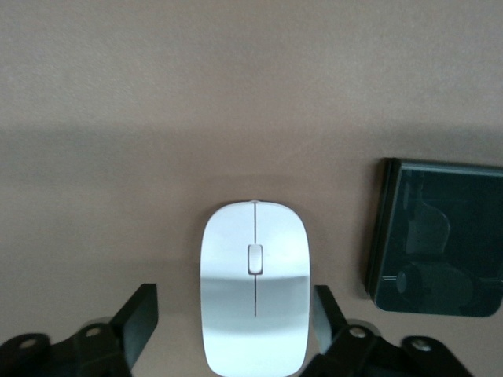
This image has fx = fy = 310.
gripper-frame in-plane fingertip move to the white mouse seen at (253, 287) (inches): 0.4 right and 0.6 up
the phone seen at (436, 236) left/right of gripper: right
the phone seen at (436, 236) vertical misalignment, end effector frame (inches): 1.6 up
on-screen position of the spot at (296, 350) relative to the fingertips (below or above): below
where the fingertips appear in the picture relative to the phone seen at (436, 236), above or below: below
